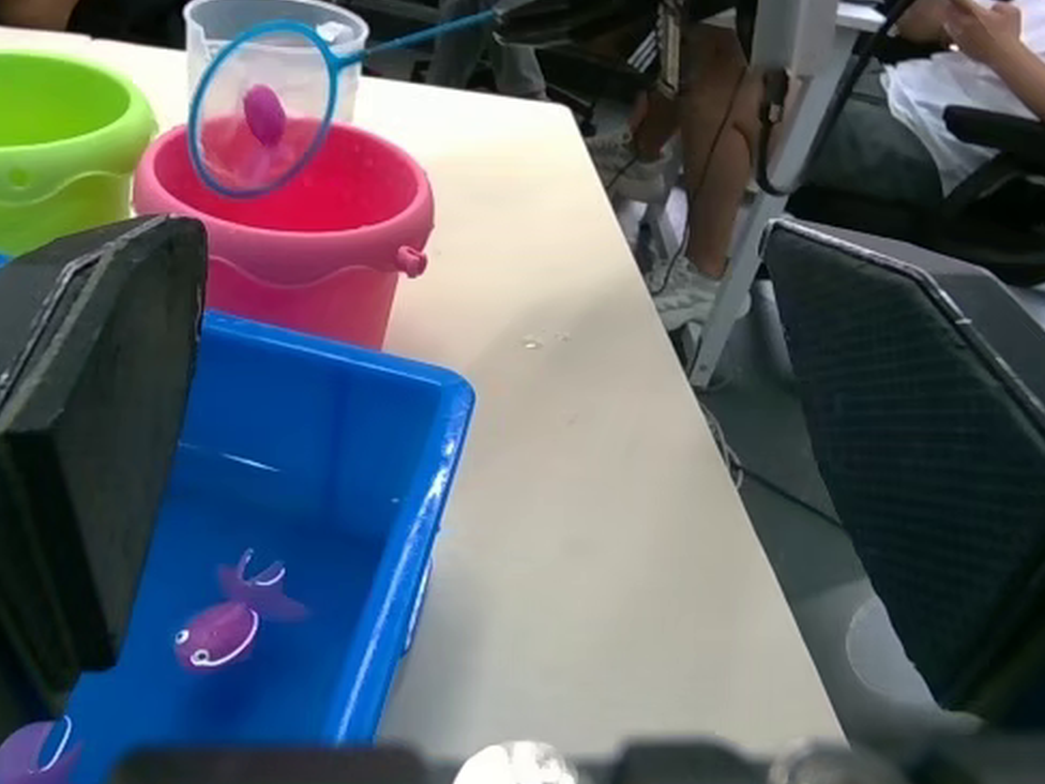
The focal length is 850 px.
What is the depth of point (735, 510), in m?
0.327
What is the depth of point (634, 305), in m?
0.445
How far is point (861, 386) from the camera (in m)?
0.080
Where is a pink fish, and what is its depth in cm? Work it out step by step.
Position in the image: (219, 632)
Edges: (177, 650), (284, 576)
Span in the image = √((284 − 177)² + (650 − 576)²) = 130 px
True span ≈ 3.7 cm
Distance = focal length × true span ÷ span in the image = 850 × 3.7 ÷ 130 = 24.2 cm
